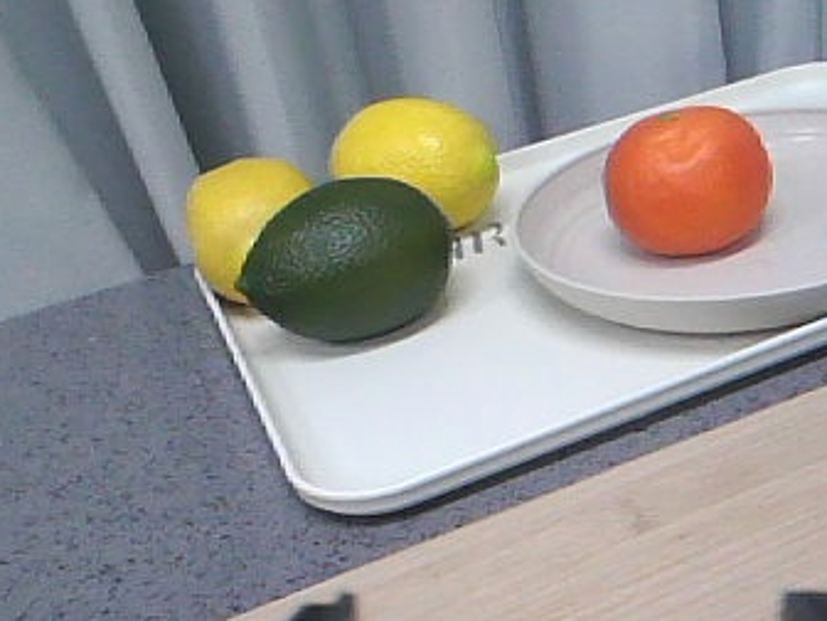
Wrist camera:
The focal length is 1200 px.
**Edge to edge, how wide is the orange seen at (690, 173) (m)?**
0.070 m

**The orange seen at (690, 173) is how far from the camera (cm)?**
48.7 cm

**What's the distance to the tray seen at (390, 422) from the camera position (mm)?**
446 mm

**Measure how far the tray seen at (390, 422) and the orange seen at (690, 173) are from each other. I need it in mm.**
157 mm

